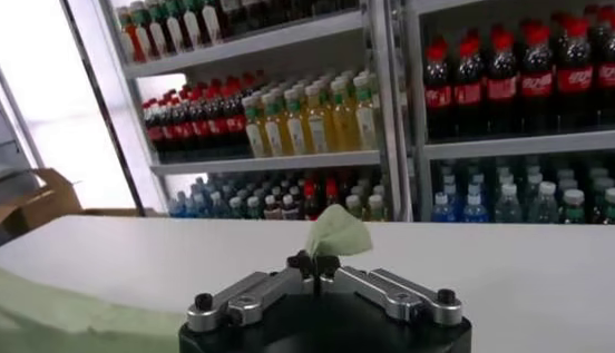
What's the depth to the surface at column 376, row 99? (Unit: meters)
0.856 m.
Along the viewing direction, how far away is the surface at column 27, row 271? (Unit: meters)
Somewhere near 0.575 m.
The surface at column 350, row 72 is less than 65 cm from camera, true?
No.
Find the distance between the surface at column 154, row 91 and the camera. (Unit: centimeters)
Roughly 201.0 cm from the viewpoint.
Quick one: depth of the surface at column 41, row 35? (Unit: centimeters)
Maybe 219.0 cm.
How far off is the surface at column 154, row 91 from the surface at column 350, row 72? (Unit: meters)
Around 1.347 m.
